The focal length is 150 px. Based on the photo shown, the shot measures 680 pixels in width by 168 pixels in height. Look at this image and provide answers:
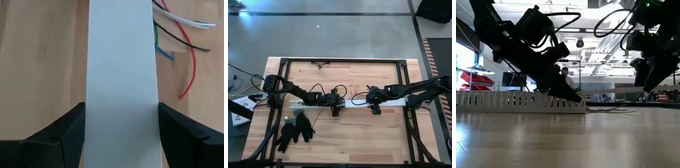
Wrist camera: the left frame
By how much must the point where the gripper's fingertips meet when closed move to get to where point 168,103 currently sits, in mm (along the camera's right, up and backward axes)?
(55, -2, -59)

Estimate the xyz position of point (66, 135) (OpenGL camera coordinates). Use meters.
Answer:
(-0.019, -0.022, -0.063)

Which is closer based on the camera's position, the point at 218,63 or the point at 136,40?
the point at 136,40

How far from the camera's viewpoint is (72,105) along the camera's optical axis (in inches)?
6.31

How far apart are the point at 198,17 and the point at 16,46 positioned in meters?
0.216

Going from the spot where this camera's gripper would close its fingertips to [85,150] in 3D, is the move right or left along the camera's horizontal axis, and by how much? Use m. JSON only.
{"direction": "left", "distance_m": 0.023}

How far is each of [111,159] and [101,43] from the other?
3.04 inches

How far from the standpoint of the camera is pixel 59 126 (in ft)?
0.224

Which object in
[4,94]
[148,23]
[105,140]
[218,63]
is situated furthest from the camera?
[218,63]

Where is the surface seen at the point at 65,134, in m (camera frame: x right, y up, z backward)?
(-0.020, -0.021, -0.062)

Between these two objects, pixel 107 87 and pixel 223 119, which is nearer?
pixel 107 87

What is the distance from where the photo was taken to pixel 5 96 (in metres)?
0.156

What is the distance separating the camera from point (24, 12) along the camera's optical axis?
0.561ft

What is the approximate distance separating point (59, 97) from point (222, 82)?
184 millimetres

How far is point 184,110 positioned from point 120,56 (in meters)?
0.107

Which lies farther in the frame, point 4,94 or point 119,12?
point 4,94

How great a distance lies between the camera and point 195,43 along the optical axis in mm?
181

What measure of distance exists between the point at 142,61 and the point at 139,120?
0.130ft

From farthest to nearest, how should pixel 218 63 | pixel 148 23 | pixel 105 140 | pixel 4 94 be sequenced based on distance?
pixel 218 63 → pixel 4 94 → pixel 148 23 → pixel 105 140

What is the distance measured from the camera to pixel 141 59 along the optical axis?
10.7cm

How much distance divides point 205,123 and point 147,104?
0.109 metres

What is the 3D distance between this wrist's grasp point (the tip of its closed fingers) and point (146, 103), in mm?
20

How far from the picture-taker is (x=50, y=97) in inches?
6.28

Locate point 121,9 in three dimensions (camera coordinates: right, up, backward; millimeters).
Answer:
(7, 57, -116)

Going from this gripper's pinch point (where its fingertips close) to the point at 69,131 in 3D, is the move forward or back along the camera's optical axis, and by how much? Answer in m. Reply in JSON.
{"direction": "back", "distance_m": 0.044}

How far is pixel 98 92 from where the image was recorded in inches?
3.95

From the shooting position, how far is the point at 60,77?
164 millimetres
